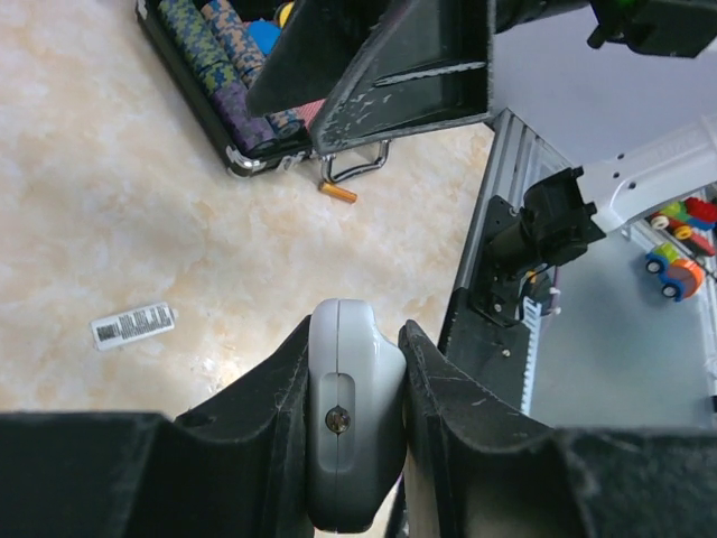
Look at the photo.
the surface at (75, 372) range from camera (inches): 13.4
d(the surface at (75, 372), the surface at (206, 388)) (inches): 3.7
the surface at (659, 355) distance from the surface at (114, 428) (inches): 34.3
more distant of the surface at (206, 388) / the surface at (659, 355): surface at (659, 355)
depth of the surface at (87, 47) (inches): 17.7
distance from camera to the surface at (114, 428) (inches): 1.3
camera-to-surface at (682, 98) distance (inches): 28.0
